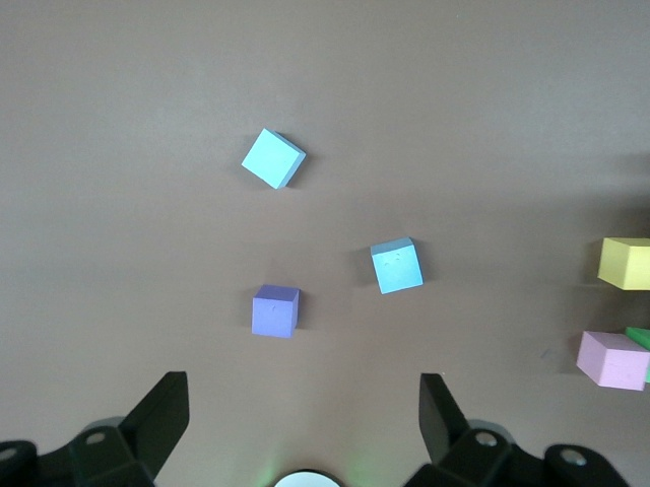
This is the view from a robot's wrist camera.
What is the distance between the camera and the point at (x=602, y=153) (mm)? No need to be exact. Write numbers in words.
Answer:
five hundred fifty-three millimetres
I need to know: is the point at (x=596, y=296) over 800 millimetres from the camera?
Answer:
no
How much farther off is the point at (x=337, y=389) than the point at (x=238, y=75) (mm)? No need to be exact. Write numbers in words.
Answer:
ninety-nine millimetres
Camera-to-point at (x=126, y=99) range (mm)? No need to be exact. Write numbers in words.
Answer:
five hundred ninety-five millimetres
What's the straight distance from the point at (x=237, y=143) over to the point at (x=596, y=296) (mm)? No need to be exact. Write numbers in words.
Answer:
five hundred ninety-seven millimetres
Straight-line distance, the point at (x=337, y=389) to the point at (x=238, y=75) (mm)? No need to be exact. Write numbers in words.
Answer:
five hundred twenty-five millimetres
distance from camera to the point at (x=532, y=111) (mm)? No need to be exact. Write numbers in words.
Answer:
five hundred forty-nine millimetres
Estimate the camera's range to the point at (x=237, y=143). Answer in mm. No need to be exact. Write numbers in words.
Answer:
five hundred ninety-five millimetres
